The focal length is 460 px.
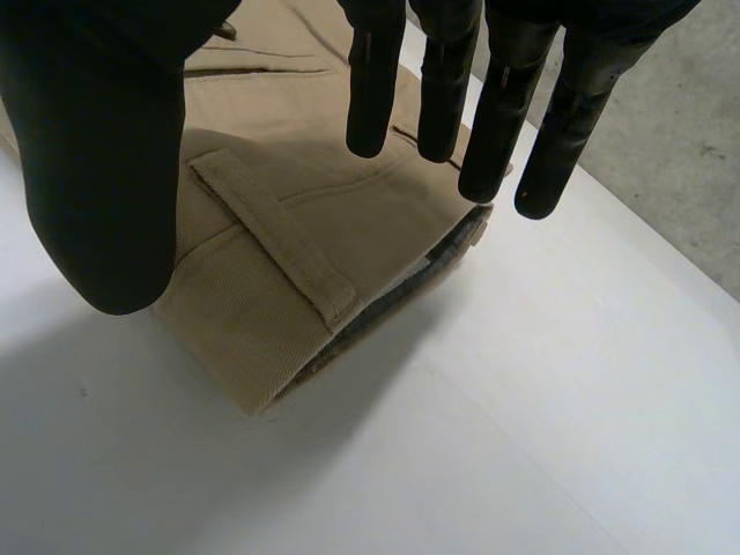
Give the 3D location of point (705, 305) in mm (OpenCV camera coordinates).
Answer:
(356, 34, 473)

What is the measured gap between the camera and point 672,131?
56.1 cm

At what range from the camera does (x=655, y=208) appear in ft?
1.972

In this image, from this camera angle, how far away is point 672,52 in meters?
0.533

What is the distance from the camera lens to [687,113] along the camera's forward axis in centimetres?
54.7

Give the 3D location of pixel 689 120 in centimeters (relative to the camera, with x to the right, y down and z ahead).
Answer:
(39.4, -18.6, 54.9)

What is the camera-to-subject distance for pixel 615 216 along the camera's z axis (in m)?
0.534

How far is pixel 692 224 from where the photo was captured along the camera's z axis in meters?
0.588

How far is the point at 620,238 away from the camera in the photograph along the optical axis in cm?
47.1

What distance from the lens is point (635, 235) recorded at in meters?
0.522

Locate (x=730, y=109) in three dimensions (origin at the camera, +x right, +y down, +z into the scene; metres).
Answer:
(0.426, -0.192, 0.527)

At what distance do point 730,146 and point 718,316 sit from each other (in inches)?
8.55

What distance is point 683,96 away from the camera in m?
0.543
